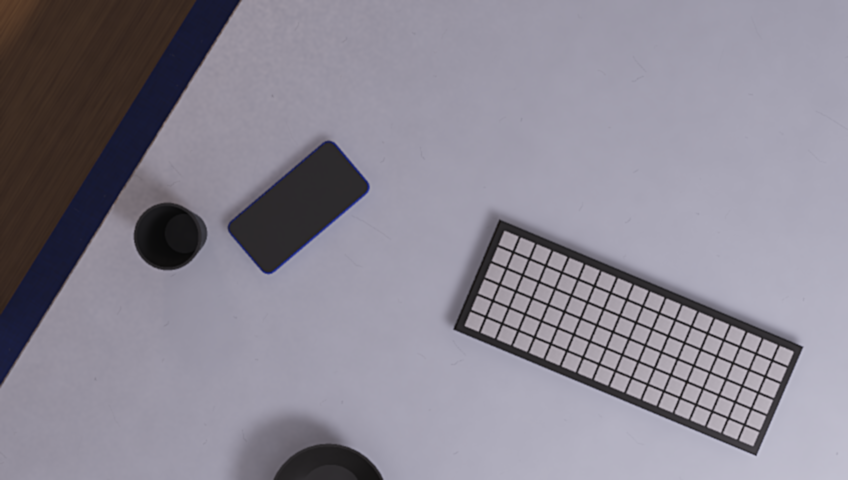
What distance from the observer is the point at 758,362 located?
1.430 m

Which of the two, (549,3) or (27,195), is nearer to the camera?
(549,3)

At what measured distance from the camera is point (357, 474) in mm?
1446

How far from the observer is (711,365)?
1430 millimetres

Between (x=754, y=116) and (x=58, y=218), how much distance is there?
4.280 feet

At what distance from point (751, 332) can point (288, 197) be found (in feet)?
1.714

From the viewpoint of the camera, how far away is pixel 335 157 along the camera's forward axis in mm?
1431

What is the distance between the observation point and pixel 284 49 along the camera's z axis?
143.5cm

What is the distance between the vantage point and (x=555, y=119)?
1437 mm

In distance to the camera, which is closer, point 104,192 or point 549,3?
point 549,3

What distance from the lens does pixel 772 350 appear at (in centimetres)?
143.0

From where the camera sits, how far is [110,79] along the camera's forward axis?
206.8cm

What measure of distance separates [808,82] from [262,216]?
0.610 metres

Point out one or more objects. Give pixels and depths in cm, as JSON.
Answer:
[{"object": "cup", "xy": [169, 236], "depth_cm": 143.9}, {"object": "keyboard", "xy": [627, 337], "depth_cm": 143.2}]

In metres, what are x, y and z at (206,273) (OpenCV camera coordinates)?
(-0.238, 0.037, 1.444)

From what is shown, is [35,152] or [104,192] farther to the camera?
[104,192]

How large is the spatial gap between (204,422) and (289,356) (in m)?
0.119

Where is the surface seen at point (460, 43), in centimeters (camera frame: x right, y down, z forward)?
(4.0, -21.3, 143.4)
